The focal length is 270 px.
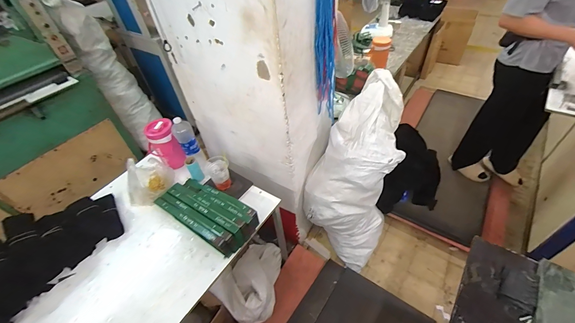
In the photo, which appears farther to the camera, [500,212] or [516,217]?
[516,217]

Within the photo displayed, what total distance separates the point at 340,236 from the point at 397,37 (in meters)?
1.727

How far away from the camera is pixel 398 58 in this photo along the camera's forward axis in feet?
6.702

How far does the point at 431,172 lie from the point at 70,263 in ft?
6.726

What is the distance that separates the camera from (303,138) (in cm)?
130.9

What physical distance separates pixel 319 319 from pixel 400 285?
0.556m

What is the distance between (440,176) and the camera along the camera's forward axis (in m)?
1.868

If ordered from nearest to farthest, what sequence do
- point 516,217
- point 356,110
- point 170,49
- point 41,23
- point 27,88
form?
1. point 170,49
2. point 356,110
3. point 41,23
4. point 27,88
5. point 516,217

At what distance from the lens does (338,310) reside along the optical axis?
57.61 inches

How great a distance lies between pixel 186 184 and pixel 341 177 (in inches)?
30.42

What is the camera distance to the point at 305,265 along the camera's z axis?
166.7 centimetres

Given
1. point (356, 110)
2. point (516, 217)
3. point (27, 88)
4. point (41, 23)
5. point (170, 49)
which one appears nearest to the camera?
point (170, 49)

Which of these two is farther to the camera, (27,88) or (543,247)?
(27,88)

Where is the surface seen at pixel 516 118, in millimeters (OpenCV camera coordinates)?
(1265, -237, 1498)

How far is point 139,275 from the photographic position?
1.072m

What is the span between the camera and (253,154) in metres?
1.392

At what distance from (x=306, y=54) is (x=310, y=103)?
25.9 centimetres

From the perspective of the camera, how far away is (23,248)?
1.005 m

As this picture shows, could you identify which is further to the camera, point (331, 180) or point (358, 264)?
point (358, 264)

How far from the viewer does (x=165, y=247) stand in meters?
1.147

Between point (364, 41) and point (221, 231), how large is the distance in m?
1.953

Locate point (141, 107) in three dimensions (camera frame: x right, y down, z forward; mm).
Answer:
(-1284, -477, 2373)

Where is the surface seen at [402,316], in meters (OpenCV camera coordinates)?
(0.593, 0.797, 1.393)
